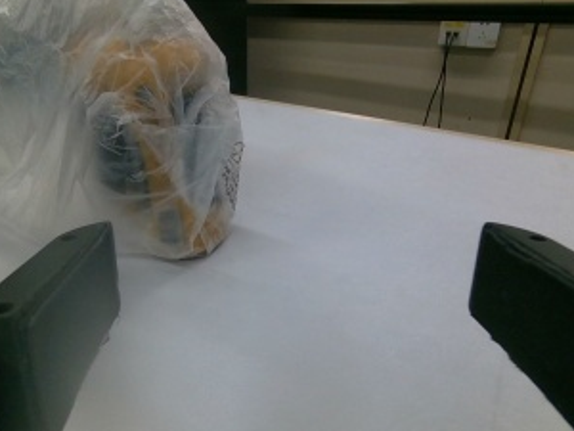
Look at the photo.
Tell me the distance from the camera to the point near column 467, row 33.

Approximately 140.5 centimeters.

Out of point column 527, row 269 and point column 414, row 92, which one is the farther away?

Point column 414, row 92.

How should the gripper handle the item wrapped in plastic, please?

Gently, without snagging the plastic.

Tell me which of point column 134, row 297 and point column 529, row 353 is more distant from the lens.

Point column 134, row 297.

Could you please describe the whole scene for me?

A pale tabletop fills most of the view, with two dark gripper fingers reaching in from the left and right edges. On the left, an orange and dark object sits inside a translucent plastic bag. Behind the table there is a beige wall with electrical fittings and dark cables hanging down.

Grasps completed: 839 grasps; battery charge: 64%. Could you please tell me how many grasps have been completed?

839 grasps

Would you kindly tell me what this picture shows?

It shows a gripper's view of a light-coloured table with a plastic-wrapped orange object on the left.

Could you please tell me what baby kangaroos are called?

Baby kangaroos are called joeys.

